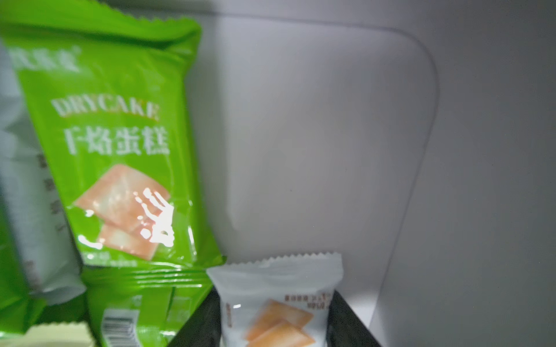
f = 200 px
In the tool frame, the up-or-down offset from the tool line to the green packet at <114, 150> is 67 millimeters up.
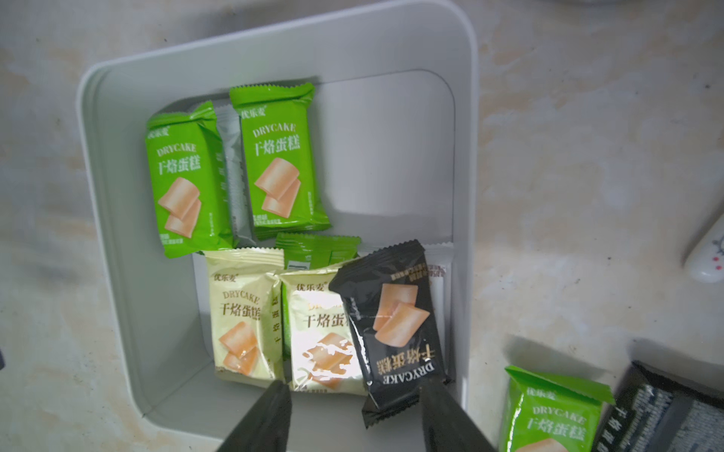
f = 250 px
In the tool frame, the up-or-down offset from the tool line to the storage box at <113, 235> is 26 millimeters up.
